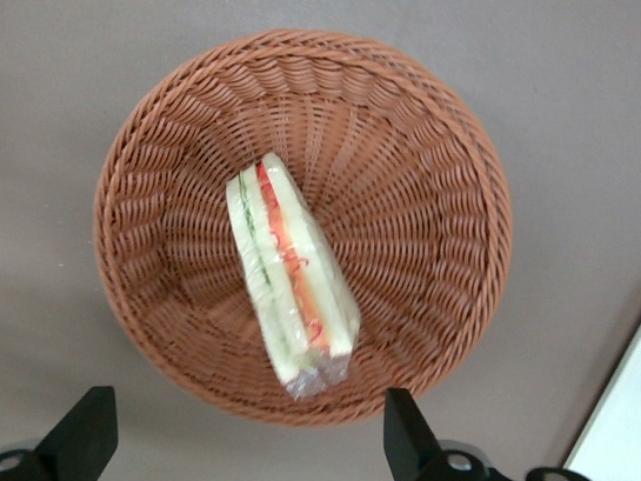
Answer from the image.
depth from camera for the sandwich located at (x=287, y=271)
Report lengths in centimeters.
Approximately 28.4 centimeters.
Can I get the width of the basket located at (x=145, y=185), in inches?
Probably around 11.3 inches.
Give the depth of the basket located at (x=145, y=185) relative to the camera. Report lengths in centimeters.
Close to 33.3 centimeters.
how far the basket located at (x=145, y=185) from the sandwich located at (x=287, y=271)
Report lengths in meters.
Around 0.130 meters.
